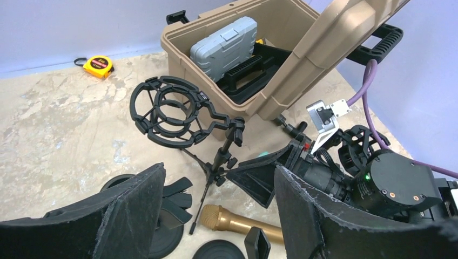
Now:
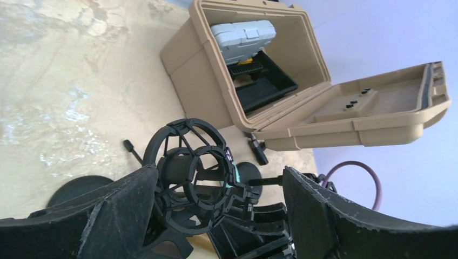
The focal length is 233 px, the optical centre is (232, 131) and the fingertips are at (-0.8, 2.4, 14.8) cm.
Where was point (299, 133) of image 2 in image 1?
[270, 90]
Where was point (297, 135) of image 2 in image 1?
[270, 93]
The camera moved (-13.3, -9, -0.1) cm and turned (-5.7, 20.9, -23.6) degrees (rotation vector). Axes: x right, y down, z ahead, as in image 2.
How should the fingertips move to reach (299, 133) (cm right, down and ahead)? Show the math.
Match in image 1: (270, 90)
Lens distortion: small
Without the rotation = (270, 90) rotated by (5.7, -20.9, 23.6) degrees = (205, 68)
Parallax in x = 205 - 299 = -94 px
Pixels from centre = 205 - 232 = -27 px
Depth = (focal length * move right - pixels from centre * move ahead) / parallax = (233 * (-13.3) - (-27) * (-0.1)) / (-94) = (-3098.9 - 2.7) / (-94) = -3101.6 / (-94) = 33.0 cm
Right of the camera = (x - centre x) * depth / focal length = (299 - 232) * 33.0 / 233 = 9.5 cm
Down from the camera = (y - centre y) * depth / focal length = (133 - 131) * 33.0 / 233 = 0.3 cm
Offset = (right, down, depth) - fingertips = (9.5, 0.3, 33.0) - (-0.8, 2.4, 14.8) = (10.3, -2.1, 18.2) cm
Between the fingers? no
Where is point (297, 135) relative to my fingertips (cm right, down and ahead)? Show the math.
Match in image 1: (270, 93)
Lens distortion: small
Without the rotation = (270, 93) rotated by (5.7, -20.9, 23.6) degrees = (204, 71)
Parallax in x = 204 - 297 = -93 px
Pixels from centre = 204 - 232 = -28 px
Depth = (focal length * move right - pixels from centre * move ahead) / parallax = (233 * (-13.3) - (-28) * (-0.1)) / (-93) = (-3098.9 - 2.8) / (-93) = -3101.7 / (-93) = 33.4 cm
Right of the camera = (x - centre x) * depth / focal length = (297 - 232) * 33.4 / 233 = 9.3 cm
Down from the camera = (y - centre y) * depth / focal length = (135 - 131) * 33.4 / 233 = 0.6 cm
Offset = (right, down, depth) - fingertips = (9.3, 0.6, 33.4) - (-0.8, 2.4, 14.8) = (10.1, -1.8, 18.6) cm
Between the fingers? no
